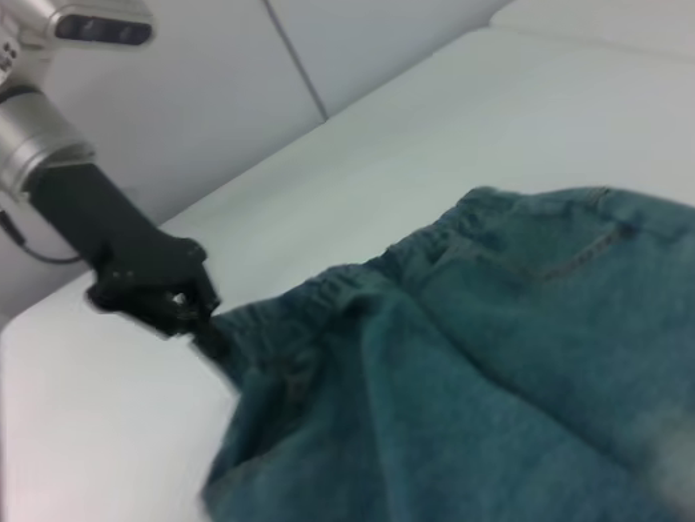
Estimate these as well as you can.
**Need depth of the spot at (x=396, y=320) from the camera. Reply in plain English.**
Somewhere near 459 millimeters.

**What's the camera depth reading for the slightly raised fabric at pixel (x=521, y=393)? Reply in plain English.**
387 millimeters or so.

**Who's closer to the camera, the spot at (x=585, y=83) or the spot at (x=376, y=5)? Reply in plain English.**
That's the spot at (x=585, y=83).

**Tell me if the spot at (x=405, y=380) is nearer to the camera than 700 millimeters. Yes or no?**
yes

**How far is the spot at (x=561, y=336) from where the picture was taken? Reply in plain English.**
The camera is 402 millimeters from the spot at (x=561, y=336).

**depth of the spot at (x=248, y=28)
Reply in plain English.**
Close to 782 millimeters.

